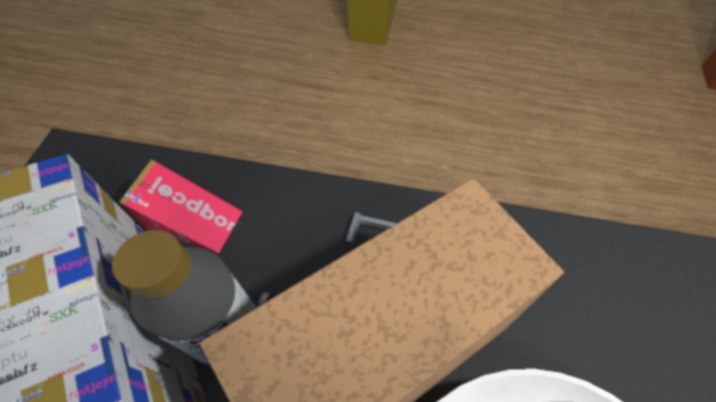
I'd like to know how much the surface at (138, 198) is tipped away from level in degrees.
35 degrees
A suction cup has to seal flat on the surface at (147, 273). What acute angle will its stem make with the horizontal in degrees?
90 degrees
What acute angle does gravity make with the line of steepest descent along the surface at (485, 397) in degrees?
35 degrees
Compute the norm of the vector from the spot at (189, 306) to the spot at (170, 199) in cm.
14.9 cm
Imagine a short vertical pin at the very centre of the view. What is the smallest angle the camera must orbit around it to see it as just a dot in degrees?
34 degrees
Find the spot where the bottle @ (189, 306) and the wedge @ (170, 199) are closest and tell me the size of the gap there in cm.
4.3 cm
